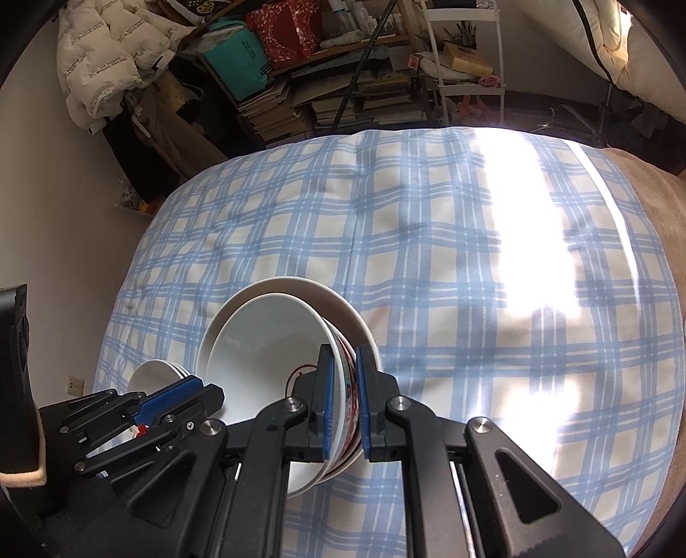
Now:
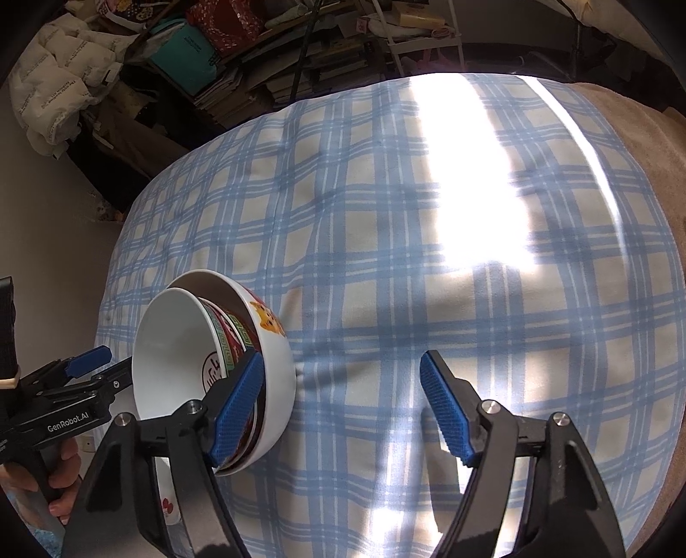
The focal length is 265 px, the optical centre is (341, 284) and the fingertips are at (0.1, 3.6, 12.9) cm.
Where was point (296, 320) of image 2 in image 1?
[379, 336]
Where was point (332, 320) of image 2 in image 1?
[416, 339]
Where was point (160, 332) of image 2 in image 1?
[246, 335]
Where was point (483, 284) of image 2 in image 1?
[538, 319]
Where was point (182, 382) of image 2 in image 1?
[262, 390]
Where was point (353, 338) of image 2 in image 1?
[434, 356]
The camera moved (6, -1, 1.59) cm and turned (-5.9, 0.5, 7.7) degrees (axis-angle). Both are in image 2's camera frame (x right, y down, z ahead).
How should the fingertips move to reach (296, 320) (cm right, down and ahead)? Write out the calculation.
Match in image 1: (379, 336)
Lens distortion: small
Without the rotation = (379, 336) rotated by (5.9, -0.5, -7.7) degrees = (381, 303)
Disparity in x = 381 - 296 = 85 px
Pixels from centre = 381 - 341 = 40 px
Depth = (focal length * move right - pixels from centre * move ahead) / disparity = (265 * 6 - 40 * 1.59) / 85 = (1590 - 63.6) / 85 = 1526.4 / 85 = 18.0 cm
Right of the camera ≈ -3.2 cm
Down from the camera ≈ 2.5 cm
Offset = (right, down, depth) - fingertips = (-3.2, 2.5, 18.0) - (0.1, 3.6, 12.9) = (-3.3, -1.1, 5.1) cm
Would the fingertips close on that exact spot? no
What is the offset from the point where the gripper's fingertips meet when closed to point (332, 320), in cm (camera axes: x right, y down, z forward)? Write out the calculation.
Match in image 1: (416, 339)
Lens distortion: small
Without the rotation = (416, 339) rotated by (5.9, -0.5, -7.7) degrees = (417, 301)
Disparity in x = 417 - 332 = 85 px
Pixels from centre = 417 - 341 = 76 px
Depth = (focal length * move right - pixels from centre * move ahead) / disparity = (265 * 6 - 76 * 1.59) / 85 = (1590 - 120.84) / 85 = 1469.16 / 85 = 17.3 cm
Right of the camera = (x - centre x) * depth / focal length = (332 - 341) * 17.3 / 265 = -0.6 cm
Down from the camera = (y - centre y) * depth / focal length = (320 - 284) * 17.3 / 265 = 2.4 cm
Offset = (right, down, depth) - fingertips = (-0.6, 2.4, 17.3) - (0.1, 3.6, 12.9) = (-0.7, -1.2, 4.4) cm
Would the fingertips close on that exact spot? no
